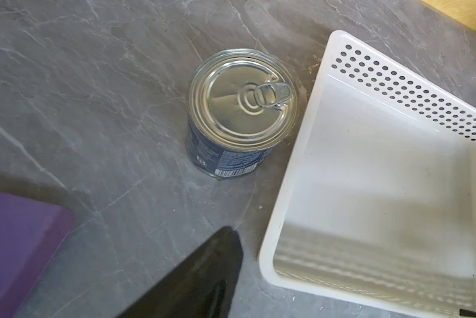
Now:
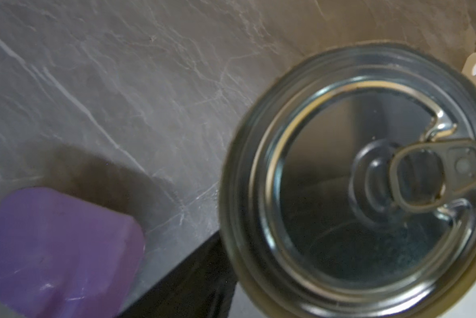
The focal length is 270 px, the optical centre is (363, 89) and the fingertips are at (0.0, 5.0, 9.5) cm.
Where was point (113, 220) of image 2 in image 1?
[42, 210]
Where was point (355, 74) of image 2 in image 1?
[237, 59]
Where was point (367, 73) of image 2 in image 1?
[242, 59]
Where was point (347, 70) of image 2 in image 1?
[234, 57]
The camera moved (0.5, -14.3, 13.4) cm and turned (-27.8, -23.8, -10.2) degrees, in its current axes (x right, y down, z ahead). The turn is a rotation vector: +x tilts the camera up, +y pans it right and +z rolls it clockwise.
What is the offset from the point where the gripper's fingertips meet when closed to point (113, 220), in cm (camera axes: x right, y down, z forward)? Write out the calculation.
Same point in image 1: (42, 210)
Lens distortion: small
Without the rotation = (42, 210) rotated by (27.8, 23.8, 10.2) degrees = (236, 26)
Parallax in y = 26 - 220 = -194 px
Pixels from centre = 26 - 89 = -63 px
Depth = (focal length * move down - pixels from centre * move ahead) / parallax = (270 * (-14.3) - (-63) * 13.4) / (-194) = (-3861 - (-844.2)) / (-194) = -3016.8 / (-194) = 15.6 cm
Right of the camera ≈ -14.5 cm
Down from the camera ≈ 7.1 cm
From the fingertips = (right, down, depth) - fingertips = (-14.5, 7.1, 15.6) - (0.0, 5.0, 9.5) = (-14.5, 2.1, 6.1) cm
Between the fingers? no
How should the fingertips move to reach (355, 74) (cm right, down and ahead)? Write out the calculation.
Same point in image 1: (237, 59)
Lens distortion: small
Without the rotation = (237, 59) rotated by (27.8, 23.8, 10.2) degrees = (367, -99)
Parallax in y = -99 - 74 = -173 px
Pixels from centre = -99 - 89 = -188 px
Depth = (focal length * move down - pixels from centre * move ahead) / parallax = (270 * (-14.3) - (-188) * 13.4) / (-173) = (-3861 - (-2519.2)) / (-173) = -1341.8 / (-173) = 7.8 cm
Right of the camera = (x - centre x) * depth / focal length = (355 - 363) * 7.8 / 270 = -0.2 cm
Down from the camera = (y - centre y) * depth / focal length = (74 - 89) * 7.8 / 270 = -0.4 cm
From the fingertips = (right, down, depth) - fingertips = (-0.2, -0.4, 7.8) - (0.0, 5.0, 9.5) = (-0.2, -5.4, -1.7) cm
Between the fingers? no
